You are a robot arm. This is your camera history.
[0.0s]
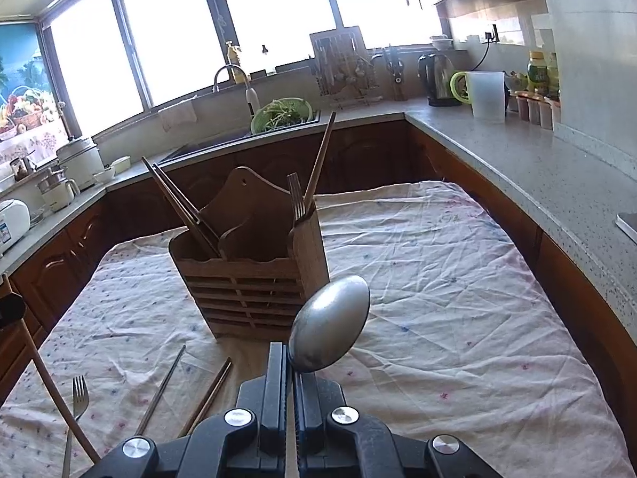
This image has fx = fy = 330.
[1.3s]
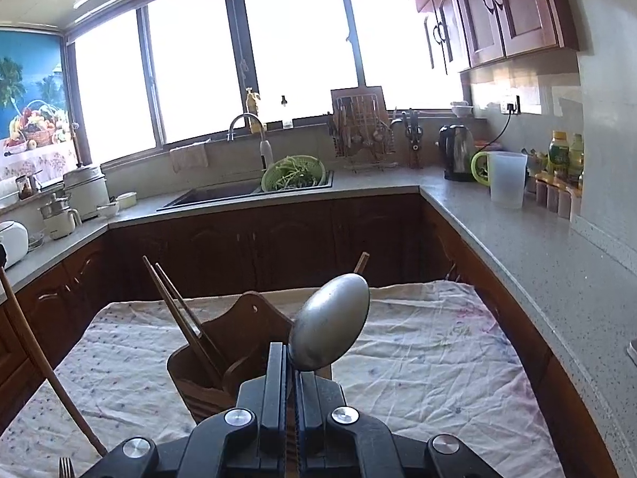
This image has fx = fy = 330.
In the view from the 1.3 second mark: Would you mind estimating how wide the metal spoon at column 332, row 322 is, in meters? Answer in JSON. {"result_m": 0.020}
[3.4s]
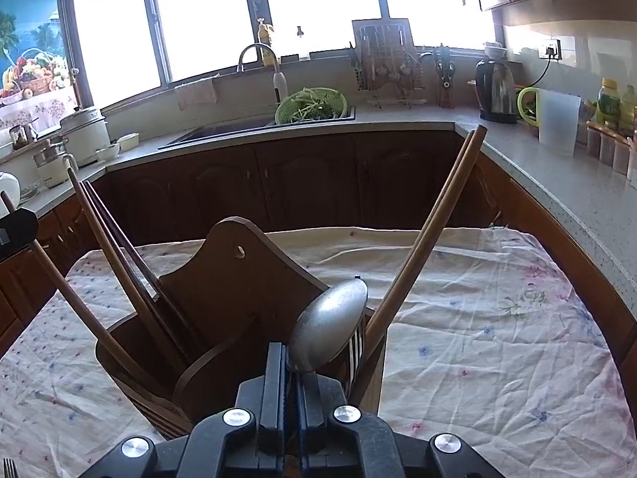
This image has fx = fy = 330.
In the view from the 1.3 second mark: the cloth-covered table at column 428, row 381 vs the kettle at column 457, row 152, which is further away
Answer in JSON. {"result": "kettle"}
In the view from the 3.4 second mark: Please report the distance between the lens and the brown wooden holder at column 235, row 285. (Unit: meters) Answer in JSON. {"result_m": 0.169}
